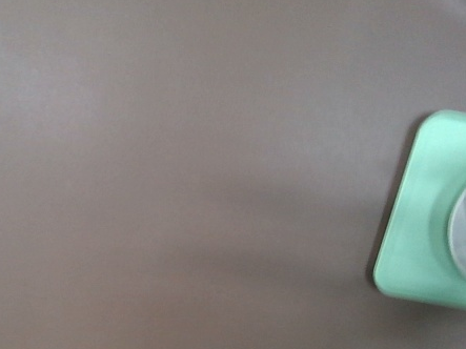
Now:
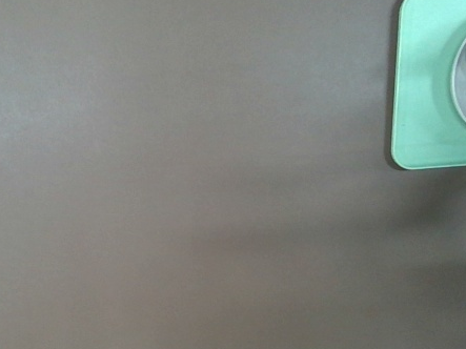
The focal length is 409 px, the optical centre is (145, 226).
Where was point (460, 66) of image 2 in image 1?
[463, 203]
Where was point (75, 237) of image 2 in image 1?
[19, 274]
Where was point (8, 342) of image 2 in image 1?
out of view
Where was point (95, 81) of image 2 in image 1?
[81, 115]
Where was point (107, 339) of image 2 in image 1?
out of view
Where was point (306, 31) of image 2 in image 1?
[319, 123]
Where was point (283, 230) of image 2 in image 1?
[242, 322]
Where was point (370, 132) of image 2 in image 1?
[357, 245]
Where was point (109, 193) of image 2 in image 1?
[67, 238]
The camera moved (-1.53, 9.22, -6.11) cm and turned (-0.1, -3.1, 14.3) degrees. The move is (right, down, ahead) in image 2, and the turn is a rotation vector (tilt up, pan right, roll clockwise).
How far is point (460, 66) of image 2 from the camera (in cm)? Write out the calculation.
Match in image 1: (463, 203)
Lens distortion: small
Corrected for the turn = (463, 203) rotated by (0.1, 3.1, -14.3) degrees = (483, 117)
Shift in y = 117 − 66 = 51 px
Pixels from centre = 117 − 226 = -109 px
Depth = (focal length × move down − pixels from centre × move ahead) / shift = (409 × 9.22 − (-109) × (-6.11)) / 51 = (3770.98 − 665.99) / 51 = 3104.99 / 51 = 60.9 cm
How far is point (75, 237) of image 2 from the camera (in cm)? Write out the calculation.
Match in image 1: (19, 274)
Lens distortion: small
Corrected for the turn = (19, 274) rotated by (0.1, 3.1, -14.3) degrees = (58, 299)
Shift in y = 299 − 237 = 62 px
Pixels from centre = 299 − 226 = 73 px
Depth = (focal length × move down − pixels from centre × move ahead) / shift = (409 × 9.22 − 73 × (-6.11)) / 62 = (3770.98 − (-446.03)) / 62 = 4217.01 / 62 = 68.0 cm
